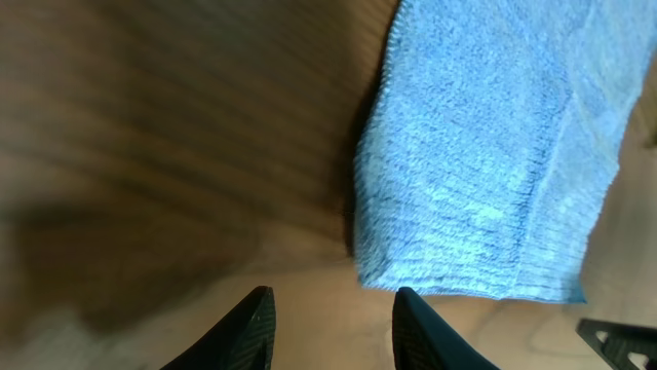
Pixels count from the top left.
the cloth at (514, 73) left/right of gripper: Right
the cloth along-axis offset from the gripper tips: 0.12 m
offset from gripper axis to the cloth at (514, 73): 0.10 m right, 0.05 m up
